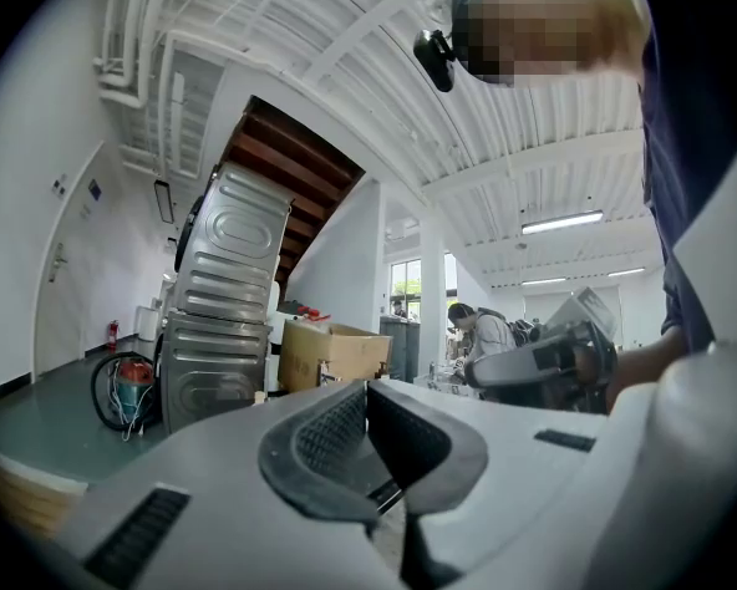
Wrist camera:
**Question:** Check whether the spot at pixel (x=381, y=370) lies at a greater depth than the spot at pixel (x=357, y=202). True or false?
**Answer:** False.

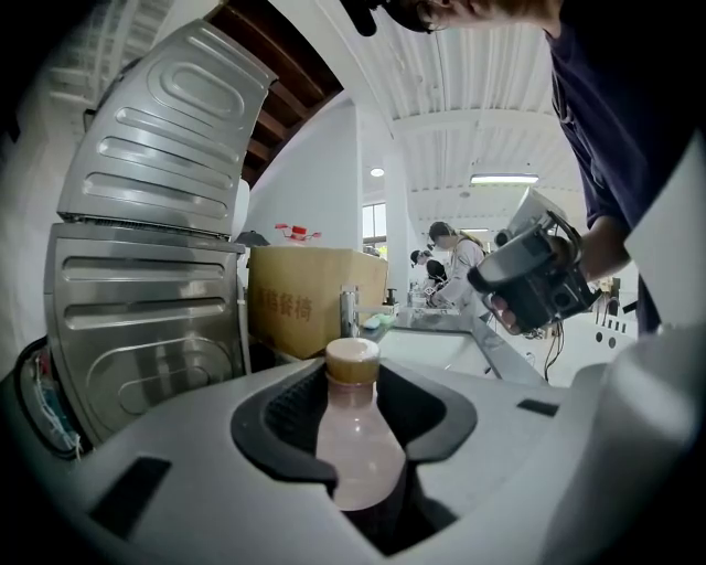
**Question:** Check whether the spot at pixel (x=447, y=168) lies at a greater depth than the spot at pixel (x=204, y=311). True or false?
**Answer:** True.

